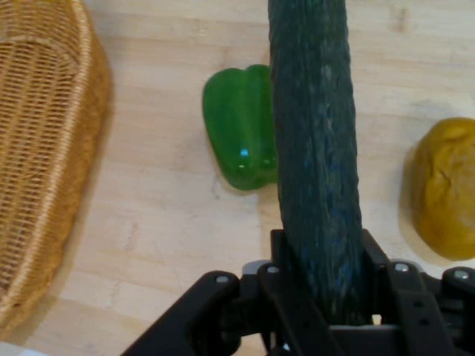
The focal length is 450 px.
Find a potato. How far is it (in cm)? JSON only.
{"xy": [446, 190], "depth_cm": 27.6}
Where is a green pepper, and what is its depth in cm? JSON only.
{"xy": [237, 138], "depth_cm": 30.2}
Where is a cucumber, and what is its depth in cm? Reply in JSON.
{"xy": [315, 148], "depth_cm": 14.9}
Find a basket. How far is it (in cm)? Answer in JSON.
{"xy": [44, 148], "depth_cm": 40.0}
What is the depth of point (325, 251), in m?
0.143
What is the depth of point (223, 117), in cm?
30.8
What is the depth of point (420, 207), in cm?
28.9
